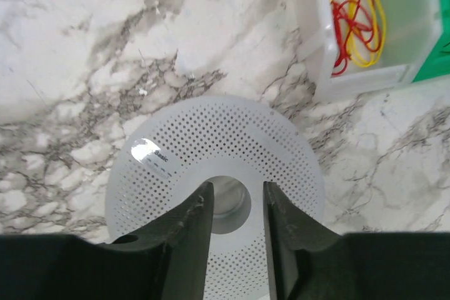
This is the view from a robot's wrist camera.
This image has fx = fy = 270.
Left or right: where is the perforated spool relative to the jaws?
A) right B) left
B
